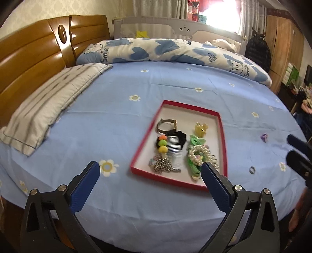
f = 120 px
Q1. From the camera's point of view, which is nearer: the striped pillow located at 48,101 or the red tray located at 145,140?
A1. The red tray

Q2. What's the distance from my viewpoint to the watch located at 167,124?
A2. 370 mm

Q3. Which is nearer to the camera, would you say: the heart-print quilt located at 175,51 or point 55,176?
A3. Point 55,176

Q4. Quick one: depth of point 209,101?
A4. 478 mm

